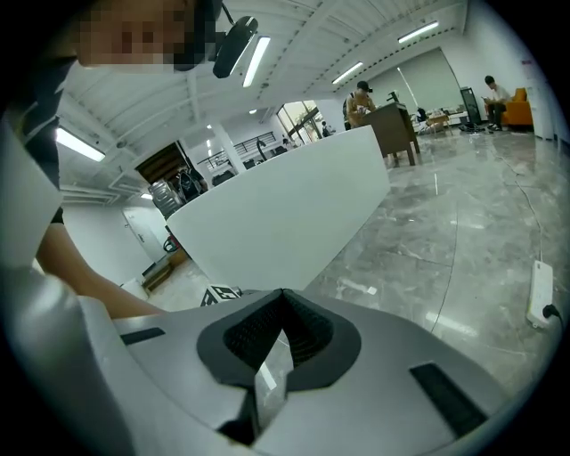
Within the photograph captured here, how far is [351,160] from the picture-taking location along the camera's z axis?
713 millimetres

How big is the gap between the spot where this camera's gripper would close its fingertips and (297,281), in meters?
0.53

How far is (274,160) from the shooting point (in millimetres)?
489

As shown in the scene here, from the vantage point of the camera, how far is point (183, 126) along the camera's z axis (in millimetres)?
2354

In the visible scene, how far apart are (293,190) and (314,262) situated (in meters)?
0.35

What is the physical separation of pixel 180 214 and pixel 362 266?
0.74 m

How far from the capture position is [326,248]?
66.1 centimetres

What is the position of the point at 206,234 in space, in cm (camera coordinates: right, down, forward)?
(-25.7, 2.8, 40.0)

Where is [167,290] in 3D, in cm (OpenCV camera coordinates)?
(-203.5, 112.1, 175.9)

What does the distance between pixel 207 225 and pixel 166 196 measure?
359.3 cm

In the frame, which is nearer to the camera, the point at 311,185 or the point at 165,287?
the point at 311,185

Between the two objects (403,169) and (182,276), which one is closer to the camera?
(403,169)

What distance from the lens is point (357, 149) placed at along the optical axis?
743 millimetres

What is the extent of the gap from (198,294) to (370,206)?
186.7cm

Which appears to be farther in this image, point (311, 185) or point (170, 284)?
point (170, 284)

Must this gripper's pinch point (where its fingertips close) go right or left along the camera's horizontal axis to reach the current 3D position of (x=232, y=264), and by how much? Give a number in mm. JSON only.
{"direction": "left", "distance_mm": 182}

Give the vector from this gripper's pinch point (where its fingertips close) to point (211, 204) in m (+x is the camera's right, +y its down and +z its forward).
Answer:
(-0.231, -0.122, 0.293)

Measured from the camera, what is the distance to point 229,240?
17.22 inches

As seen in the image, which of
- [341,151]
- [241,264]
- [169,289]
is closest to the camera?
[241,264]

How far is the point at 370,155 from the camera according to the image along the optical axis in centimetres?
82.2

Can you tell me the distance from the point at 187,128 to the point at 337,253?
4035 mm

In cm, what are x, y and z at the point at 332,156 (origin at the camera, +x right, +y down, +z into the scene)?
(24.3, -36.1, 63.4)

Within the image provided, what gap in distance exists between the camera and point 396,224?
644 mm

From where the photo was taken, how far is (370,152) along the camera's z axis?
83.0cm

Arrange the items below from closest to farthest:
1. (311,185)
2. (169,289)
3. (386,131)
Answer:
(311,185)
(386,131)
(169,289)

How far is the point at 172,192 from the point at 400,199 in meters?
4.19

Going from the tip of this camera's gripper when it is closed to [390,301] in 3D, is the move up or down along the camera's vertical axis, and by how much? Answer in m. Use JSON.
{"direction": "down", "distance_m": 0.205}
